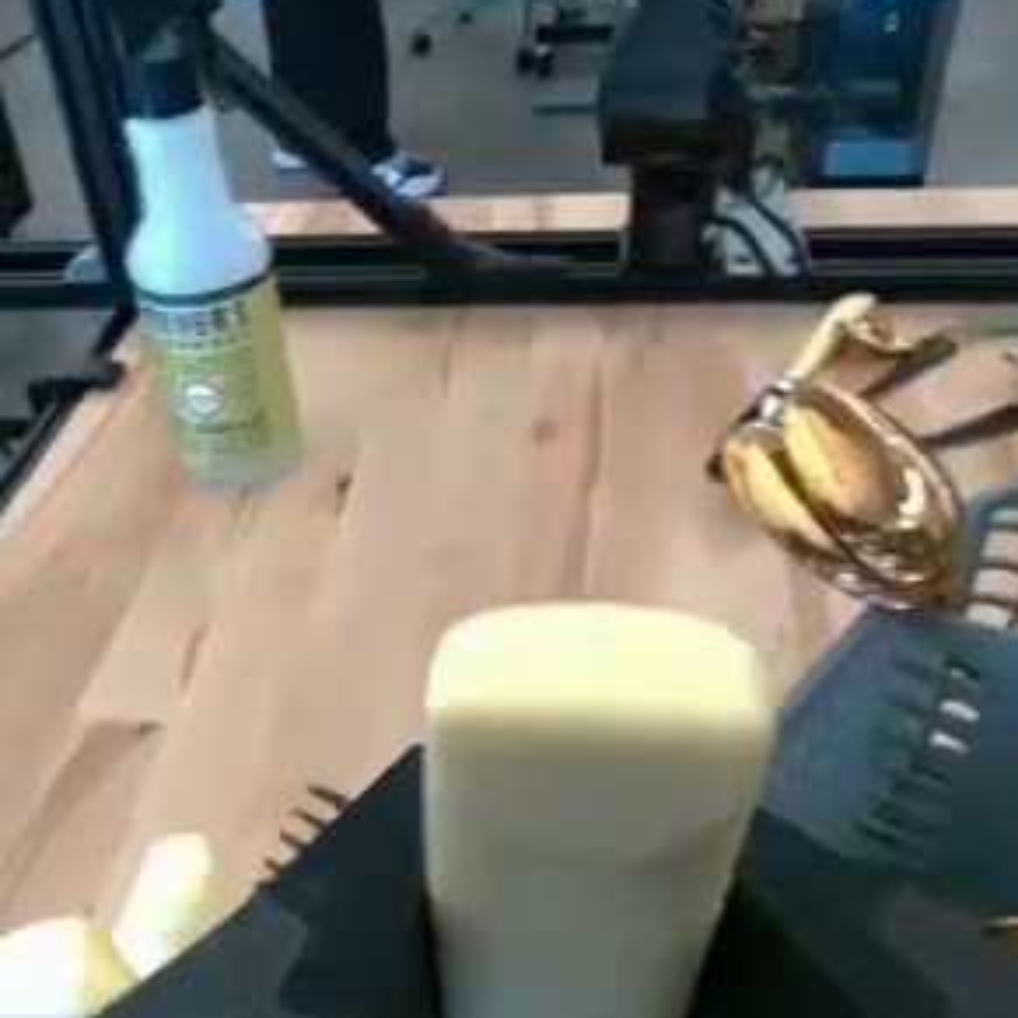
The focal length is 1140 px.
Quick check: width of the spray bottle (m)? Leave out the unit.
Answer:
0.067
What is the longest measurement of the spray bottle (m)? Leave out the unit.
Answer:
0.207
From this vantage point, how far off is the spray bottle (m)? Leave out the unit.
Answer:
0.544
